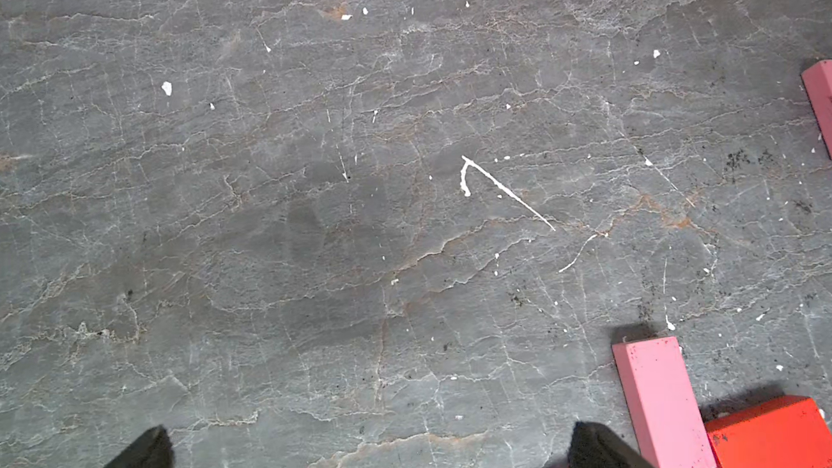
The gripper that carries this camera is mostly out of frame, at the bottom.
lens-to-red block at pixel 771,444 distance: 8.2 inches
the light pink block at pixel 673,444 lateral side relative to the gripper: right
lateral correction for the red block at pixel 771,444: right
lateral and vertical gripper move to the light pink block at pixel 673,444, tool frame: 5.7 inches to the right, 3.9 inches down
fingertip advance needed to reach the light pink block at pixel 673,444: 3.0 inches
